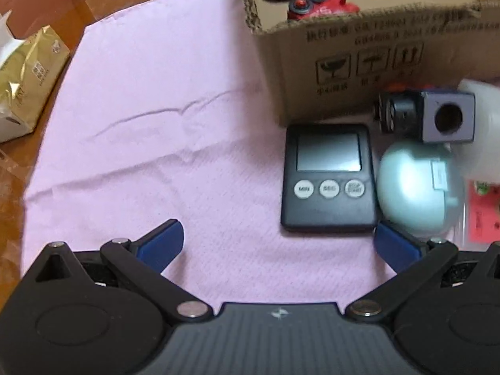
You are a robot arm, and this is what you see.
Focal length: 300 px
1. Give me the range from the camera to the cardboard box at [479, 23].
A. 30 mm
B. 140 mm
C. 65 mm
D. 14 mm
B.
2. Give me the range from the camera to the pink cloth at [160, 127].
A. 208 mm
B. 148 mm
A.
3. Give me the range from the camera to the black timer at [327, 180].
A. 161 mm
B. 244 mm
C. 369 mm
A.
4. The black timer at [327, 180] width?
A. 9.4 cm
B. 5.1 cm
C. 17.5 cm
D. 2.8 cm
B.
